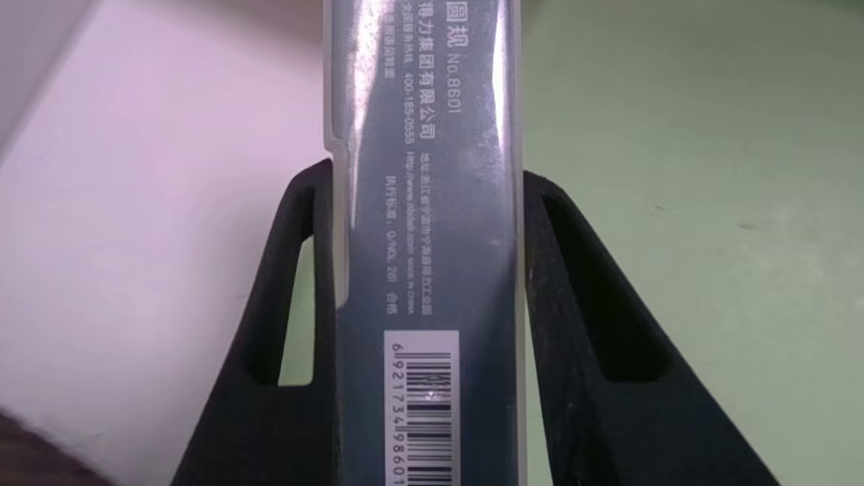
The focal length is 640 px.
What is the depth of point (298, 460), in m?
0.094
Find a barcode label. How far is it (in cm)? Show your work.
Pixel: (420, 350)
Edges: (386, 414), (458, 413)
Span in pixels = sqrt((458 - 386)^2 + (414 - 413)^2) = 72 px
Actual span ≈ 1.7 cm
Depth = focal length * actual span / span in pixels = 640 * 1.7 / 72 = 15.1 cm
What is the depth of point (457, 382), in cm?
14.8
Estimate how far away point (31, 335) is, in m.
0.299
